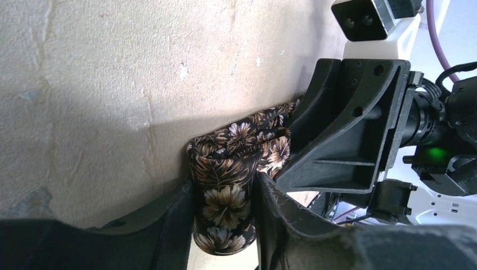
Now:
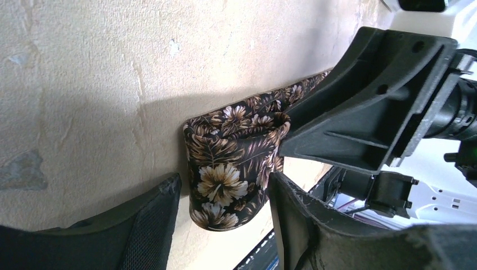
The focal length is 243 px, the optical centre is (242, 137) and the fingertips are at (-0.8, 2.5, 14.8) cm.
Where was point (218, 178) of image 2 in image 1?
[224, 200]
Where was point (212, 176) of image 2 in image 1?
[218, 200]
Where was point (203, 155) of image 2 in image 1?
[208, 178]
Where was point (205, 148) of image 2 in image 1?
[210, 170]
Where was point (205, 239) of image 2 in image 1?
[213, 261]
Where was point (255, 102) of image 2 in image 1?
[259, 118]
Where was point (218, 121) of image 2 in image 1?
[224, 139]
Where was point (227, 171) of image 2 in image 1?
[233, 192]
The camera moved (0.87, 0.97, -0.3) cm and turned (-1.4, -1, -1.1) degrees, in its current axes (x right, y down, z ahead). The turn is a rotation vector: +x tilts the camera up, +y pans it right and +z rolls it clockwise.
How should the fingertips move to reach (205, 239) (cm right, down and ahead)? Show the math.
Same point in image 1: (213, 261)
Lens distortion: small
With the camera's turn undone = (213, 261) rotated by (1.4, 1, 1.1) degrees = (215, 253)
Parallax in y = 253 - 239 = 14 px
Pixels from centre = 253 - 137 = 116 px
Depth = (focal length × move down - pixels from centre × move ahead) / parallax = (243 × 0.97 - 116 × (-0.3)) / 14 = (235.71 - (-34.8)) / 14 = 270.51 / 14 = 19.3 cm
Right of the camera = (x - centre x) × depth / focal length = (205 - 242) × 19.3 / 243 = -2.9 cm
Down from the camera = (y - centre y) × depth / focal length = (239 - 137) × 19.3 / 243 = 8.1 cm
From the fingertips = (right, down, depth) - fingertips = (-2.9, 8.1, 19.3) - (-0.8, 2.5, 14.8) = (-2.1, 5.6, 4.5) cm
If I closed now, would that point be between the fingertips? no
